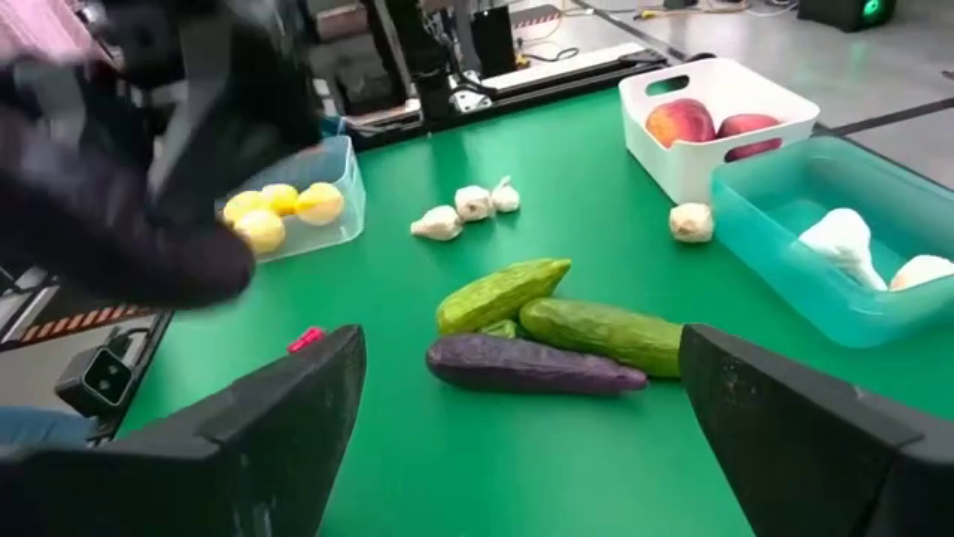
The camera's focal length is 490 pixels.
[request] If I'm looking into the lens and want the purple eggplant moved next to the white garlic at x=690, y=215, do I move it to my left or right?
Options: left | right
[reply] left
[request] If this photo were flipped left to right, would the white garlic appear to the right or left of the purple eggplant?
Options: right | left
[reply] left
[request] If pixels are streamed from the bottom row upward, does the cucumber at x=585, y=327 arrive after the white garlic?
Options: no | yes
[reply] no
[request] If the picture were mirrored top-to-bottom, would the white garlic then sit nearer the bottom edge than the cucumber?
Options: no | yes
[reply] yes
